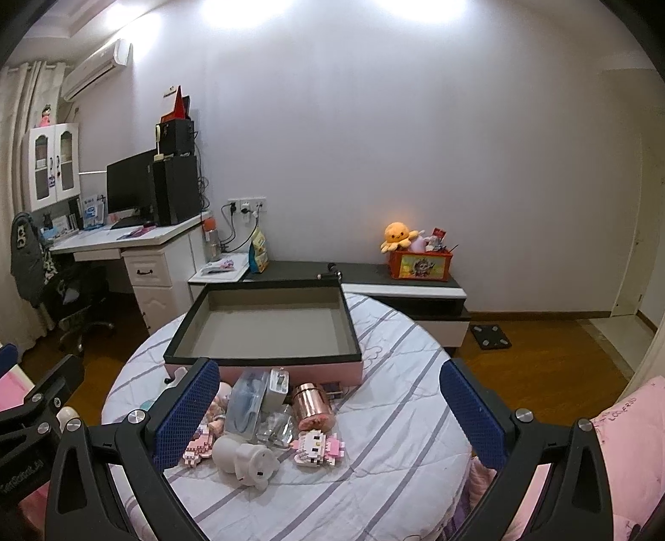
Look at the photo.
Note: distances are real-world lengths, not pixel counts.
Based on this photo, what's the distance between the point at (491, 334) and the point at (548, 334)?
about 0.61 meters

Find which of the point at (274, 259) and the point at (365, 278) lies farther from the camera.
the point at (274, 259)

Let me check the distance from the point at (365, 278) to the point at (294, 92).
about 1.13 meters

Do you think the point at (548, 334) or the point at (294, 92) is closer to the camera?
the point at (294, 92)

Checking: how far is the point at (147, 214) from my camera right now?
about 1.40 meters

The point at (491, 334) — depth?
about 1.52 meters

